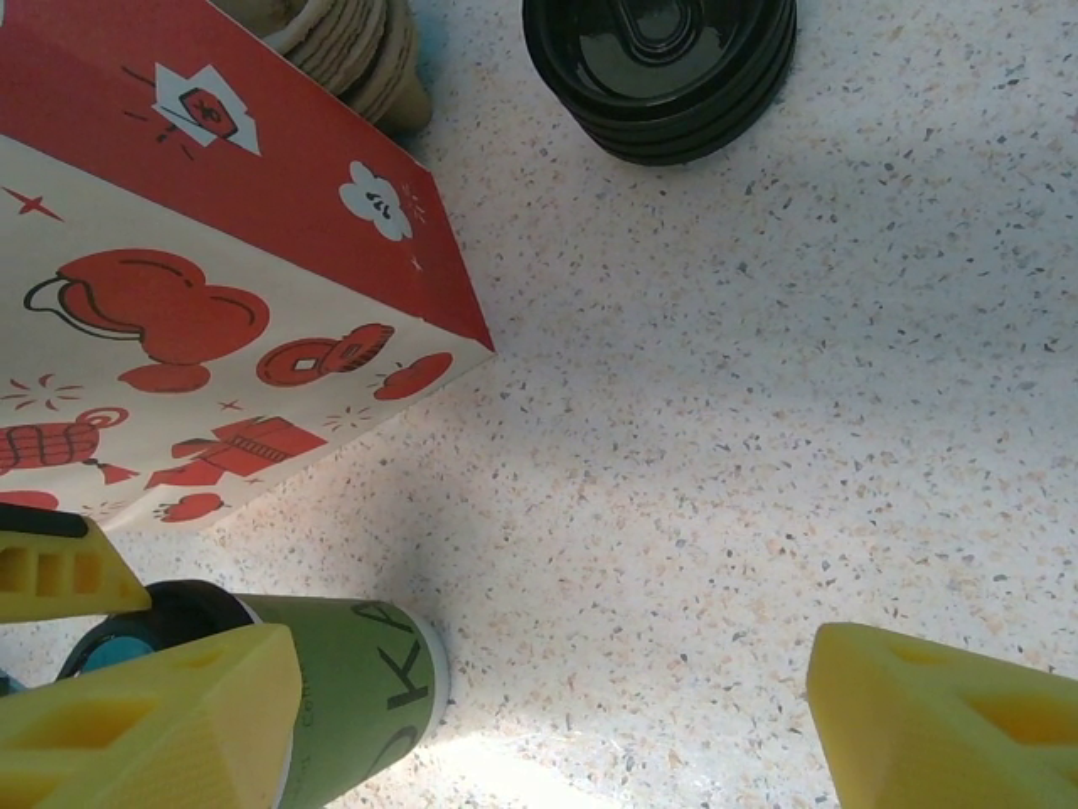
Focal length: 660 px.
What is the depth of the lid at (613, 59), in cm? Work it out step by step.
Physical span ≈ 7.4 cm
Opposite edges: (533, 59), (745, 59)
Span in the image = 745 - 533 = 212 px
Depth = focal length · physical span / span in the image = 660 · 7.4 / 212 = 23.0 cm
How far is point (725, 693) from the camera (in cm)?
22.5
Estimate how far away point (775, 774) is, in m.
0.213
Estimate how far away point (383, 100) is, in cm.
29.0
